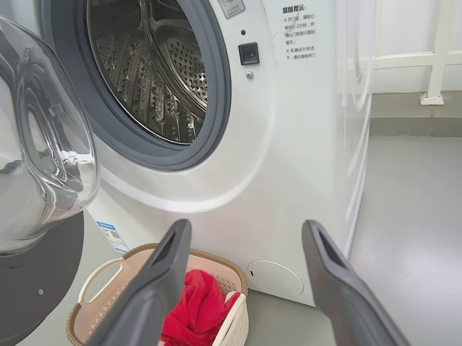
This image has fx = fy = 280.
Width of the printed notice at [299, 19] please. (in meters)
My estimate is 0.031 m.
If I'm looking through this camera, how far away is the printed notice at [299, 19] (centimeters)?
Approximately 25.8 cm.
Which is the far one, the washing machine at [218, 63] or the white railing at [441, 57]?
It would be the white railing.
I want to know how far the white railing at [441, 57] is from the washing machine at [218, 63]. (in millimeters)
My estimate is 1036 mm.
